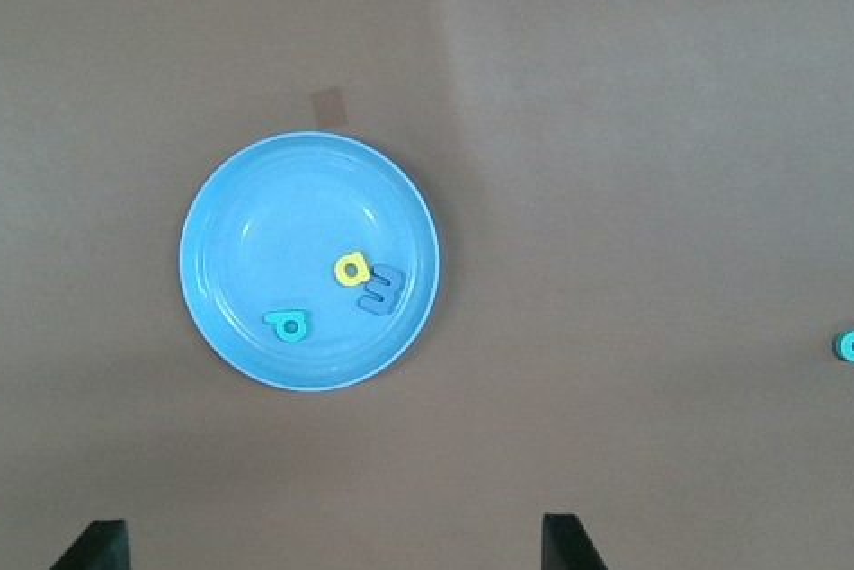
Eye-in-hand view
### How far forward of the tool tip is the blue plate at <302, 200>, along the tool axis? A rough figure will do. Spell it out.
Thirty-nine centimetres

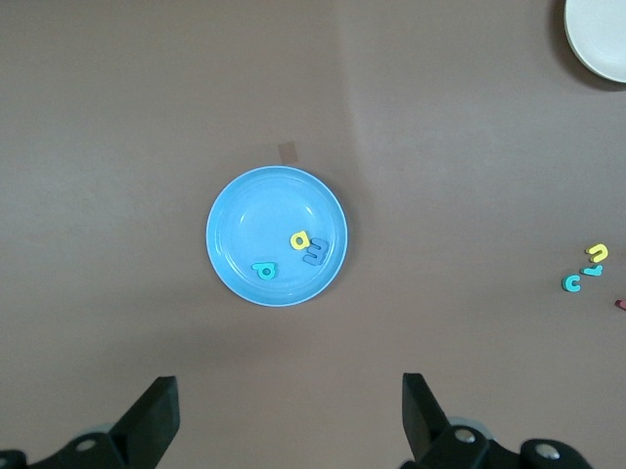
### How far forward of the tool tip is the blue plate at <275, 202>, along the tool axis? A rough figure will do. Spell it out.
Thirty-nine centimetres

